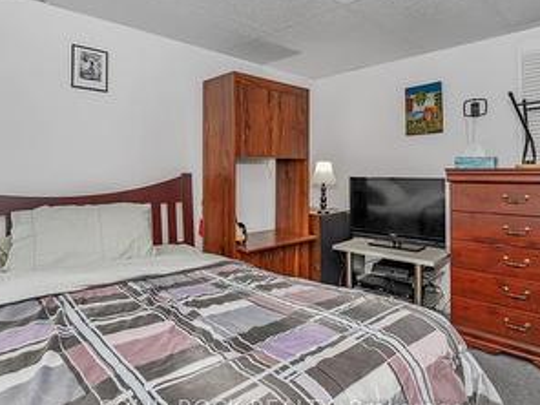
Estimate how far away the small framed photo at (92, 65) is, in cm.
256.2
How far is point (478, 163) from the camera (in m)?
2.752
